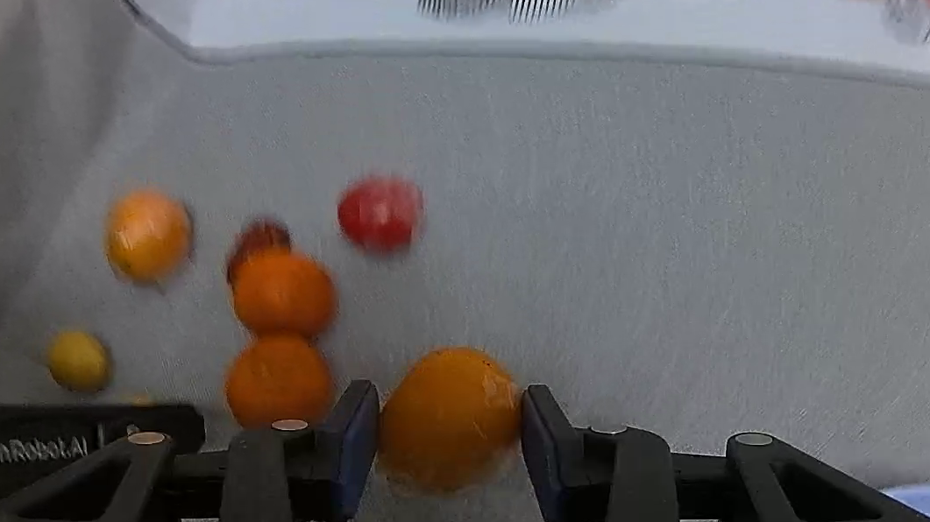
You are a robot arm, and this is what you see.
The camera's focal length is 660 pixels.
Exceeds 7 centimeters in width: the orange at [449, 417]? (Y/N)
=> N.
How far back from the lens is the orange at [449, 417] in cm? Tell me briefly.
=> The z-distance from the camera to the orange at [449, 417] is 13.6 centimeters.
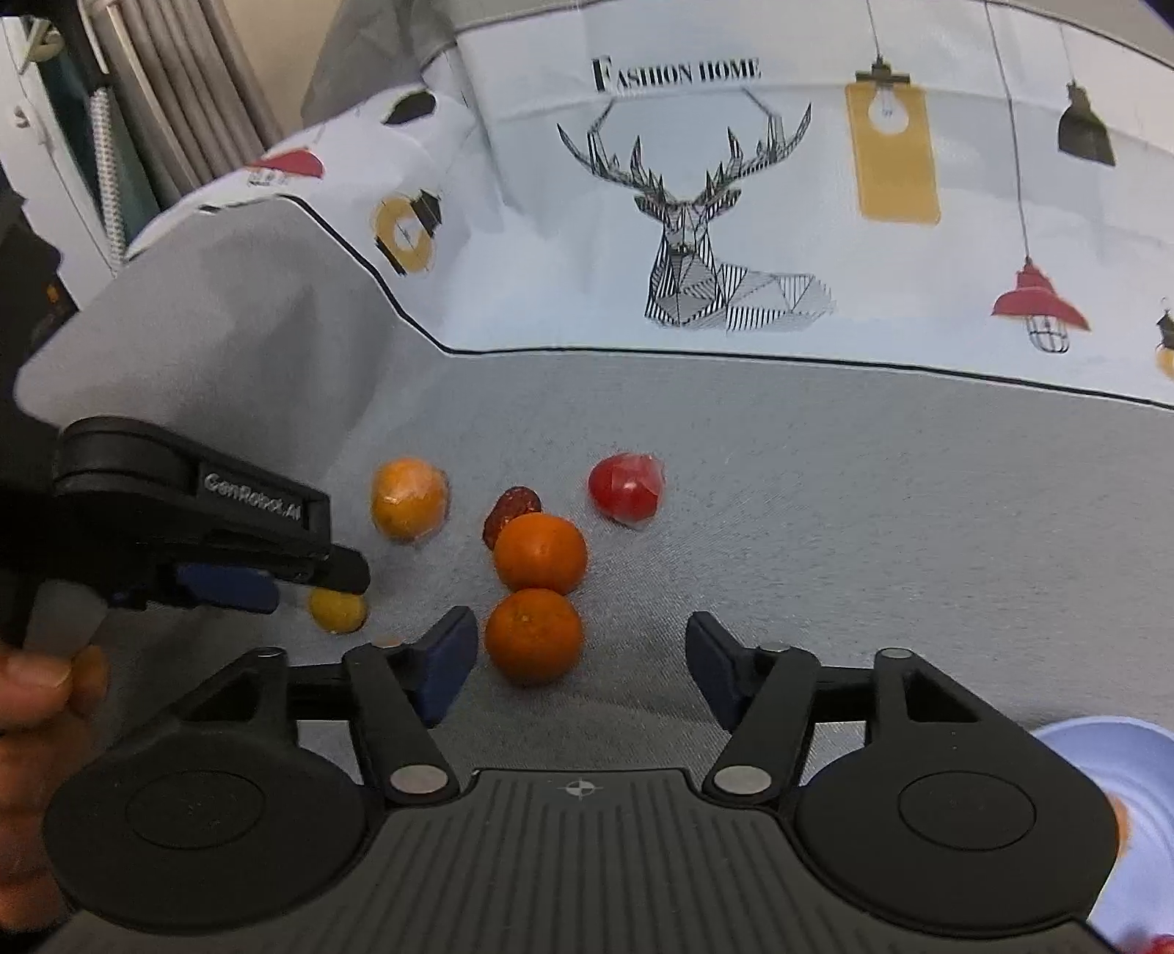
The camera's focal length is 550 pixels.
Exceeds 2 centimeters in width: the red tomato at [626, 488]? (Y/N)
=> Y.
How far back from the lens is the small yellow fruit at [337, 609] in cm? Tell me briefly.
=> The z-distance from the camera to the small yellow fruit at [337, 609] is 23.1 centimeters.
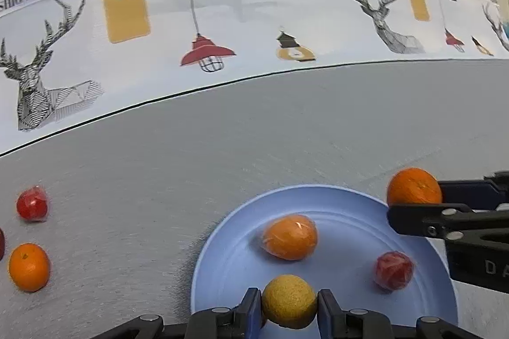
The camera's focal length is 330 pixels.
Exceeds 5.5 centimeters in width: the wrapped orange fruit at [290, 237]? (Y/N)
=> N.
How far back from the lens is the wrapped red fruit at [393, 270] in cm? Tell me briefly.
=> The z-distance from the camera to the wrapped red fruit at [393, 270] is 23.8 centimeters.
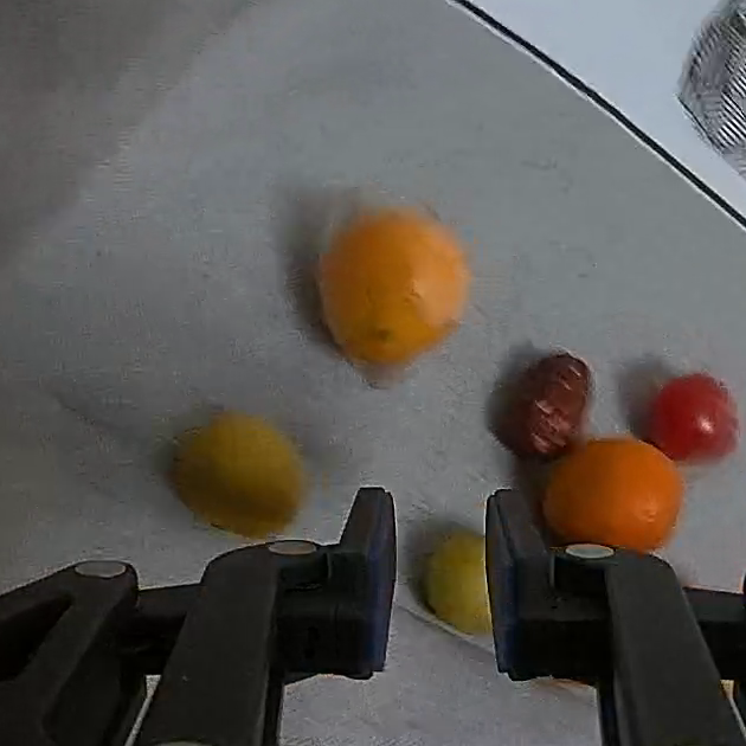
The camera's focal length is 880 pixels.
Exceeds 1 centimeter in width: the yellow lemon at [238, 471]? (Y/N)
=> Y.
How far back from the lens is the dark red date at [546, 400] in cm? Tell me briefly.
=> The z-distance from the camera to the dark red date at [546, 400] is 24.4 centimeters.
